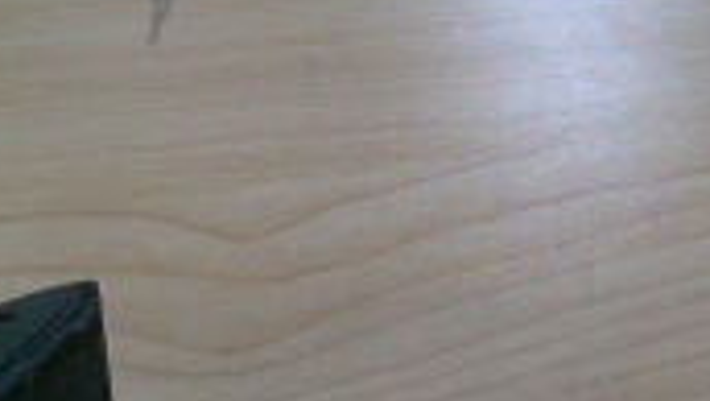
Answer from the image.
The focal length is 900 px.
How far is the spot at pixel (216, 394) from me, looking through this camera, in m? Somewhere near 0.139 m.
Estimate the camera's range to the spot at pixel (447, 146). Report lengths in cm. The depth is 17.7 cm.
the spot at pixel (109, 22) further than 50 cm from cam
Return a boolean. False
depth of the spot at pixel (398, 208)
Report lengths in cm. Approximately 16.6 cm.
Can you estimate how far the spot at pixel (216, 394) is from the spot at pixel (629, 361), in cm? I get 6.5 cm.
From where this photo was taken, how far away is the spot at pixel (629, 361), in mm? Somewhere near 136 mm.
